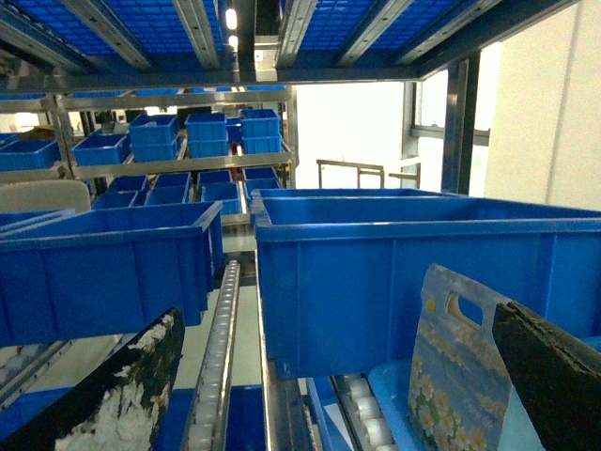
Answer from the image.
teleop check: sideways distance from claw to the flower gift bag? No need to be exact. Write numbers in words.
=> Right: one hundred seven millimetres.
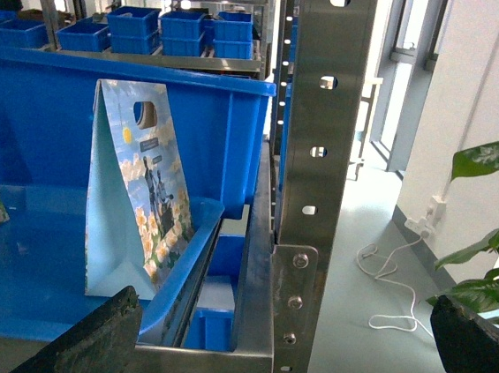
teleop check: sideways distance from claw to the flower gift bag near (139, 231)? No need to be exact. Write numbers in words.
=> Left: ninety-four millimetres.
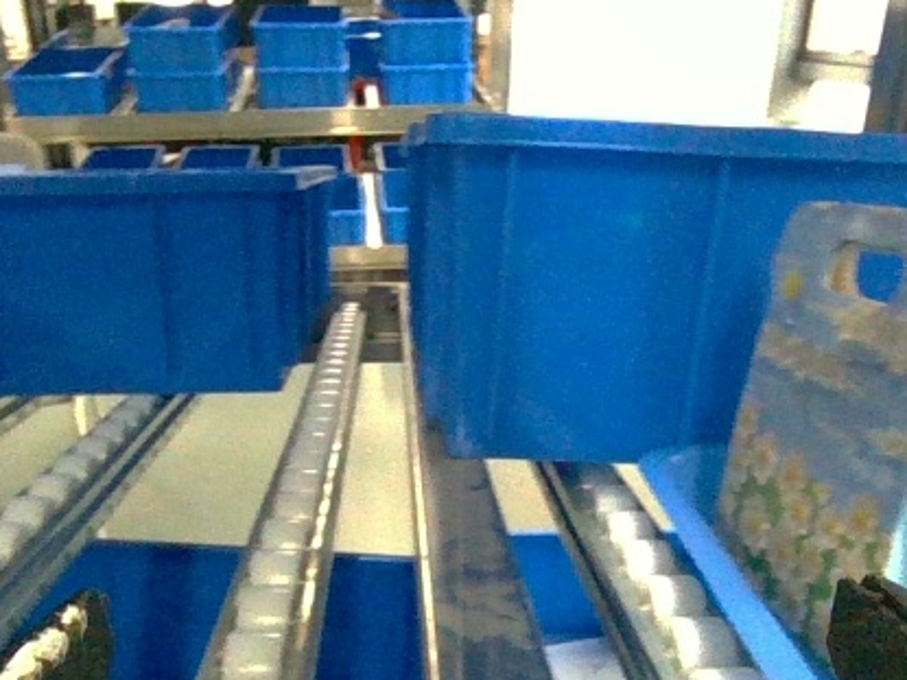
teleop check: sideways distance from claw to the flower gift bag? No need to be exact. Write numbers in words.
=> Right: one hundred fifty millimetres.
